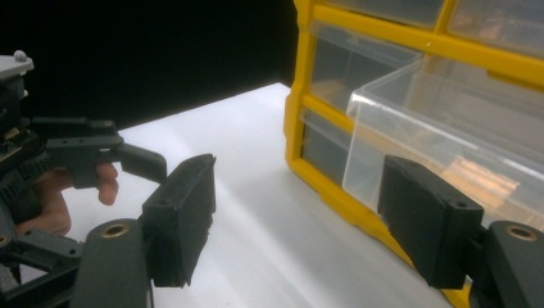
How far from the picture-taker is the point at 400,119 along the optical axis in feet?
0.454

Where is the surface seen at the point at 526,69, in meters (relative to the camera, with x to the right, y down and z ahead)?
(0.151, -0.050, 0.163)

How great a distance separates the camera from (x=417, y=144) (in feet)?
0.444

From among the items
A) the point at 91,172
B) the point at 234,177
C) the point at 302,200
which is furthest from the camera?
the point at 234,177

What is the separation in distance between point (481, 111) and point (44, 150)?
0.308 metres

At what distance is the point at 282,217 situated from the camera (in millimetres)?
333

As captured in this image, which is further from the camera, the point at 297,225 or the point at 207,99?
the point at 207,99

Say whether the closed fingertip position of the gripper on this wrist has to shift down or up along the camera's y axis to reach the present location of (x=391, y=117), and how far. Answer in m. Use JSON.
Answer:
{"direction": "up", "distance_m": 0.027}

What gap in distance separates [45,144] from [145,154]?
0.069 metres

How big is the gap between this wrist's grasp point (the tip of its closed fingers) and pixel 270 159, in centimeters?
30.6

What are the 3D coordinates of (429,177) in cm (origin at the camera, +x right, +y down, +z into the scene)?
(4.7, 0.7, 8.2)

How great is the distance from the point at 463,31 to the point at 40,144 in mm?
304

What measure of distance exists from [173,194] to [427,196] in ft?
0.222

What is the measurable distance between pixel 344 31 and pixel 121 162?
0.221 m

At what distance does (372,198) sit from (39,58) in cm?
46.1

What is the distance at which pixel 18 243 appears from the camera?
14.7 centimetres

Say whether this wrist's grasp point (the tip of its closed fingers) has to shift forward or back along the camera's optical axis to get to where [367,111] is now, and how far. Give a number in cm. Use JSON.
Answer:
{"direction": "forward", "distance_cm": 3.9}

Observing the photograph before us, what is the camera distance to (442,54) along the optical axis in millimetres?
196

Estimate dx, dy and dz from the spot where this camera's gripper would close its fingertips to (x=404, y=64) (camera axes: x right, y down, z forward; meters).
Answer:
(0.092, -0.076, 0.097)

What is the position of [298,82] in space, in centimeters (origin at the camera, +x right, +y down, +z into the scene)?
(3.2, -8.3, 32.0)

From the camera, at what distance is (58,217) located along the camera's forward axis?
22.5 centimetres

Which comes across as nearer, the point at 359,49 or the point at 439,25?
the point at 439,25

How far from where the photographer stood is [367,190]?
0.625ft

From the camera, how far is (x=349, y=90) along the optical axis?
28.1cm

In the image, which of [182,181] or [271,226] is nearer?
[182,181]

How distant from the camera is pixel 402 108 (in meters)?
0.142

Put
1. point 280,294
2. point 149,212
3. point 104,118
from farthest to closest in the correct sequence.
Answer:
point 104,118
point 280,294
point 149,212
